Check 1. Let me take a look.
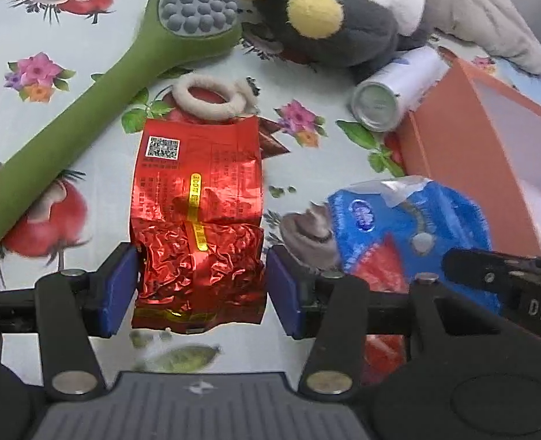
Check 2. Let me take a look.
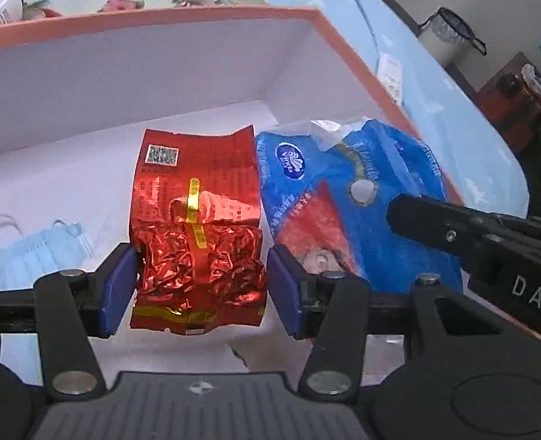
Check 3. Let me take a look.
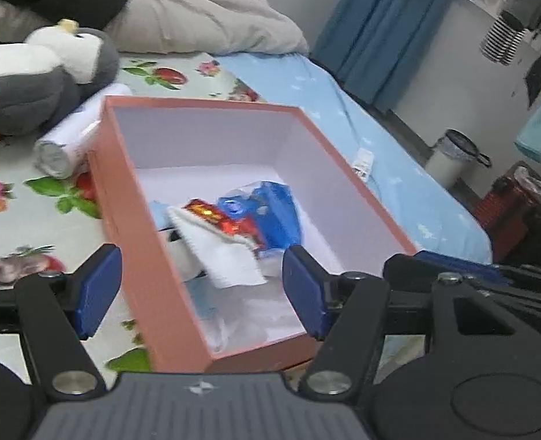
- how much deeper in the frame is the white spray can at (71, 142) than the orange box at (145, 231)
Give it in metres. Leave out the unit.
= 0.106
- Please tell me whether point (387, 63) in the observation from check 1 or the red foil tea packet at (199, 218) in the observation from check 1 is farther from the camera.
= point (387, 63) in the observation from check 1
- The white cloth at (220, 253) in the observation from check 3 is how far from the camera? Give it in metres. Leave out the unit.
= 0.455
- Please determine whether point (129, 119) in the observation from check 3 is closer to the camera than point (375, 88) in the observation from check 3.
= Yes.
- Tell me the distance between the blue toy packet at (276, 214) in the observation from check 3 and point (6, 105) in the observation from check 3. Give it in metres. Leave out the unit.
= 0.352
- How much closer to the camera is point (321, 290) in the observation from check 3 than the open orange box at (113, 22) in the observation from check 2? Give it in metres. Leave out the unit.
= 0.116
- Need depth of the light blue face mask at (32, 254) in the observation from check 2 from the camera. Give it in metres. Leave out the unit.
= 0.247
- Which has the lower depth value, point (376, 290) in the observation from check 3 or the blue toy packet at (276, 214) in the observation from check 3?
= point (376, 290) in the observation from check 3
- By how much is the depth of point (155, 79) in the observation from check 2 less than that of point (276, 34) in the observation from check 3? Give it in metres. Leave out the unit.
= 0.797
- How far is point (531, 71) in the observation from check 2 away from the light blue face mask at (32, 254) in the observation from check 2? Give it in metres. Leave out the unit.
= 1.742
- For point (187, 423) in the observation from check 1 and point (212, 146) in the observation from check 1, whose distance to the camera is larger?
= point (212, 146) in the observation from check 1
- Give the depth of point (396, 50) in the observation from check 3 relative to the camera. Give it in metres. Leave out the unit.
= 2.313
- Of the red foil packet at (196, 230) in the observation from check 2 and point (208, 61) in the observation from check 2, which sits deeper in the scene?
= point (208, 61) in the observation from check 2
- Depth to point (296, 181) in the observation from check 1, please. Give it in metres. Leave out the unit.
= 0.381
